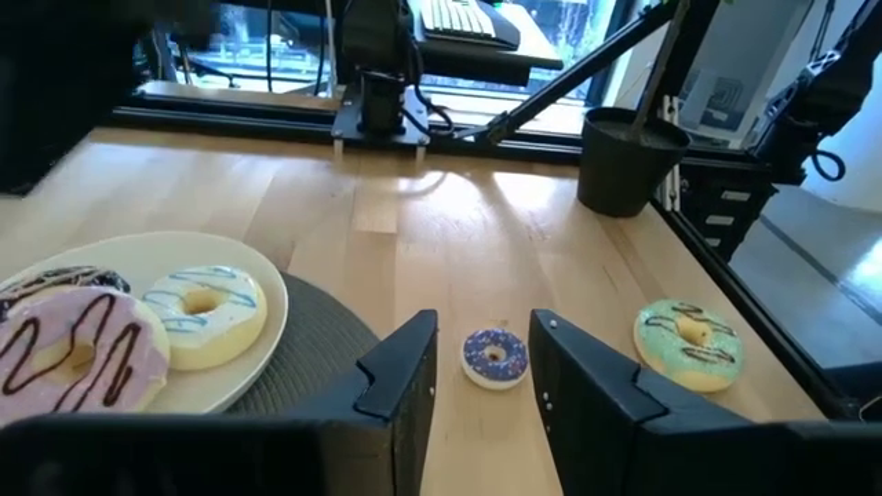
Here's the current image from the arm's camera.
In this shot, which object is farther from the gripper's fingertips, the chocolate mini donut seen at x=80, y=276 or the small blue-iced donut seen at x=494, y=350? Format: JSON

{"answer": "chocolate mini donut"}

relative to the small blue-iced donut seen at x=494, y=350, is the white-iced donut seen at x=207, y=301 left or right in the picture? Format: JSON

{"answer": "left"}

